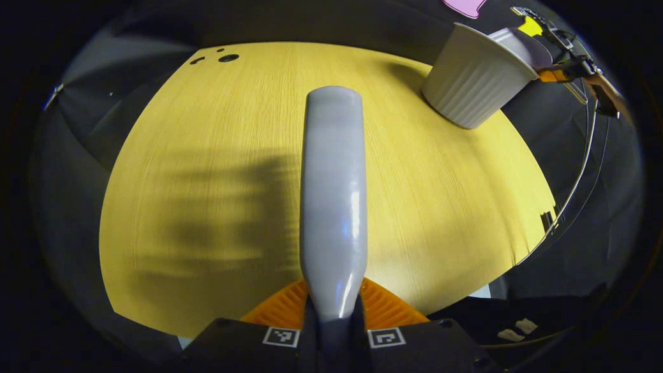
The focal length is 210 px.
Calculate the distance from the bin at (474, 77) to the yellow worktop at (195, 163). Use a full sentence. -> The Euclidean distance from the bin at (474, 77) to the yellow worktop at (195, 163) measures 451 mm.
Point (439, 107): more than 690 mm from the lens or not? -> no
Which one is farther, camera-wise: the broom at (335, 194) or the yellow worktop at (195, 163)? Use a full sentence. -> In terms of distance to the camera, between the broom at (335, 194) and the yellow worktop at (195, 163) the larger belongs to the yellow worktop.
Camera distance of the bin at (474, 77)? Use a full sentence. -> Relative to the camera, the bin at (474, 77) sits at a depth of 236 mm.
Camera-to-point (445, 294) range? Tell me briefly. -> The depth of point (445, 294) is 187 mm.
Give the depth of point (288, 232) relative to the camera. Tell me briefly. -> The camera is separated from point (288, 232) by 193 mm.
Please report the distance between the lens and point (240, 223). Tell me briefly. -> Along the camera's viewing axis, point (240, 223) is 189 mm out.
